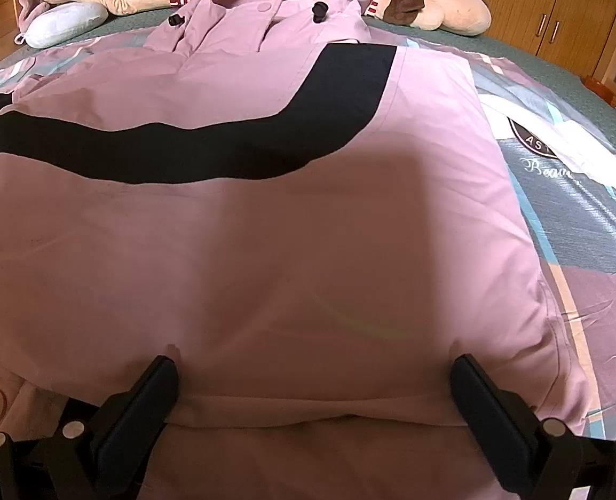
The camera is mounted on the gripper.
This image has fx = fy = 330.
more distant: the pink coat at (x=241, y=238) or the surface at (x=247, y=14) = the surface at (x=247, y=14)
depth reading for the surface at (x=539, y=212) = 20.7 cm
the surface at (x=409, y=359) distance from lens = 10.2 cm
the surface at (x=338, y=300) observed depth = 11.0 cm
